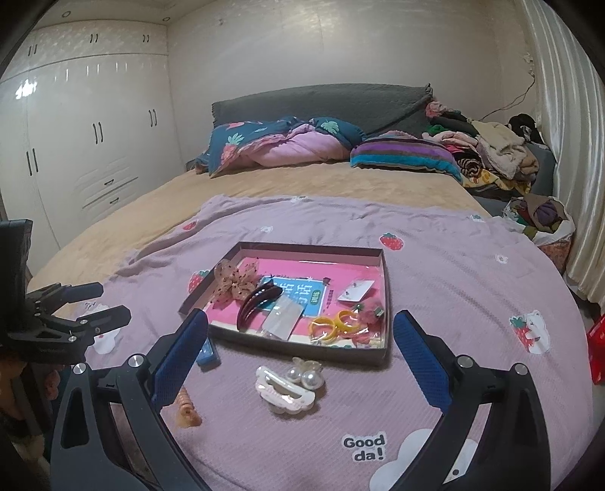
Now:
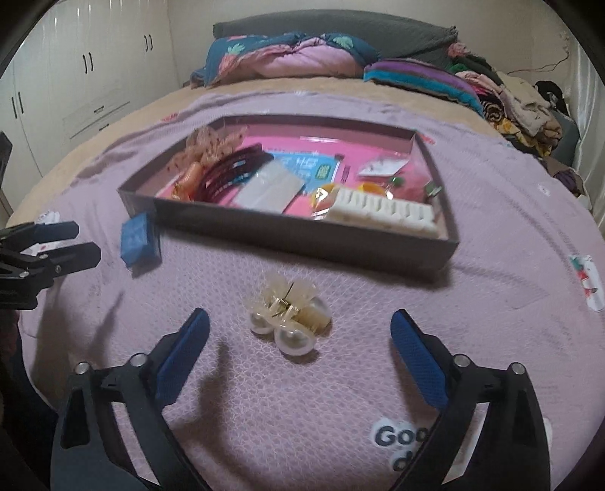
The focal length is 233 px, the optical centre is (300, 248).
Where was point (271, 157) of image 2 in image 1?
[280, 290]
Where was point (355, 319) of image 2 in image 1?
[331, 390]
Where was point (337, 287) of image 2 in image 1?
[322, 375]
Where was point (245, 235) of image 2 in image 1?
[271, 349]
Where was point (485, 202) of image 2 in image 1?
[431, 299]
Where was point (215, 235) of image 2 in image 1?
[253, 348]
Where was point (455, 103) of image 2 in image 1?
[433, 173]
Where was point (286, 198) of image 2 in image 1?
[293, 322]
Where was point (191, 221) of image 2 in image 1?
[237, 340]
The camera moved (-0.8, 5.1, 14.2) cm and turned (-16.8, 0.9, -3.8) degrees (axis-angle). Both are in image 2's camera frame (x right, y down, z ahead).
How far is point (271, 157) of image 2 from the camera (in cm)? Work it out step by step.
Same point in image 1: (280, 290)
Lens distortion: too large to triangulate
Depth by eye: about 23.6 cm
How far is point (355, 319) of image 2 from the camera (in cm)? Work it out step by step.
Same point in image 1: (331, 390)
Lens distortion: too large to triangulate
Depth by eye: about 13.0 cm
